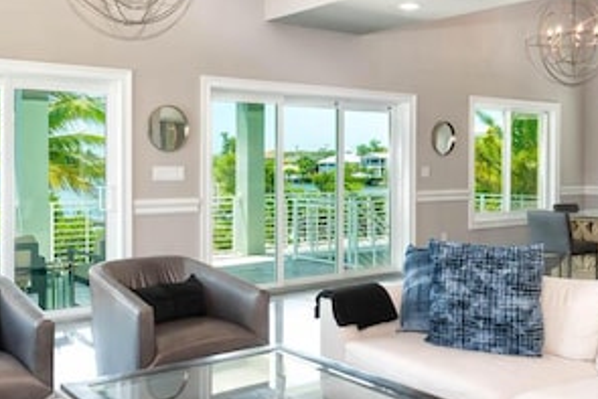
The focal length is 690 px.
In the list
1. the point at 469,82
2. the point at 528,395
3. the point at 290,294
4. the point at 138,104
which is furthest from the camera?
the point at 469,82

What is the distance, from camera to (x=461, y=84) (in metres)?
8.16

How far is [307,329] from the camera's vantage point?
17.4ft

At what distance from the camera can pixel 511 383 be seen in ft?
9.02

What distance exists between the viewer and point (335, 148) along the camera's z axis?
7227 mm

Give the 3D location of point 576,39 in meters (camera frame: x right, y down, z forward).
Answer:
(2.56, -1.48, 6.42)

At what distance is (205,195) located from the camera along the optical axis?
20.1ft

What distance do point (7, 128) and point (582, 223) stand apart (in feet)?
17.3

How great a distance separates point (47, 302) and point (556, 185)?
6.69m

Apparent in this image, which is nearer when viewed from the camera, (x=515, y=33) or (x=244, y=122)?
(x=244, y=122)

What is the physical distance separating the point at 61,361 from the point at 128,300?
128cm

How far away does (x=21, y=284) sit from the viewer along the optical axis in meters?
5.25

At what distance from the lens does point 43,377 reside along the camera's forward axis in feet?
9.79

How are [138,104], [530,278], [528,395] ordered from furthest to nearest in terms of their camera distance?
[138,104] → [530,278] → [528,395]

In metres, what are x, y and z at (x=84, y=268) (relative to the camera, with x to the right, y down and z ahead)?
(-1.75, 0.56, 5.59)

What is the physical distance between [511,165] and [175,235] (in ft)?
15.9

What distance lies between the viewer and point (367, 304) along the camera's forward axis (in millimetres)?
3486

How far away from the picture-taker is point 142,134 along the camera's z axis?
224 inches

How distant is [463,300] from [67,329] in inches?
127

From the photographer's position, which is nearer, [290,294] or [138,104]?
[138,104]

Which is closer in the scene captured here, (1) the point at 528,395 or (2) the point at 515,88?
(1) the point at 528,395

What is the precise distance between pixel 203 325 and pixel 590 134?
24.5 ft

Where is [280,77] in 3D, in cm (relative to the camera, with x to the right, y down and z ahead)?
(-18, -116, 654)
